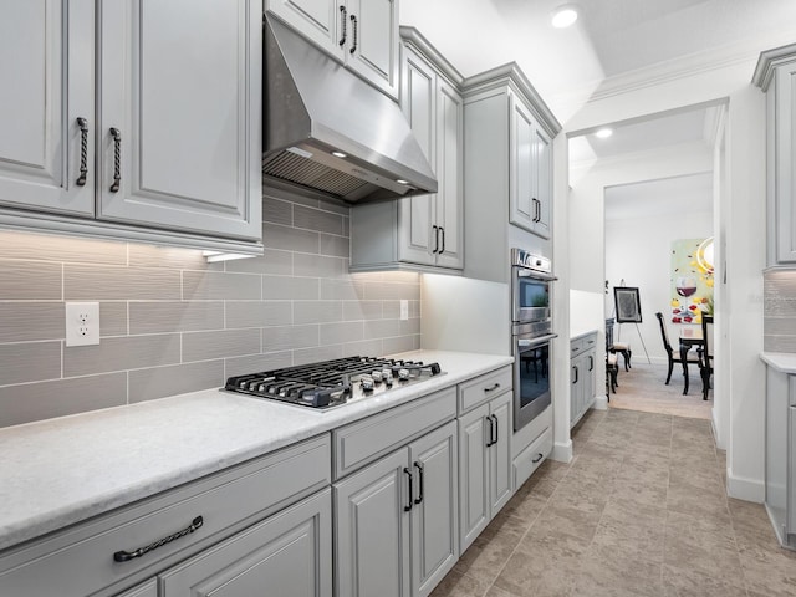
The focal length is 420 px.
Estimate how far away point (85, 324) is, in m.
1.23
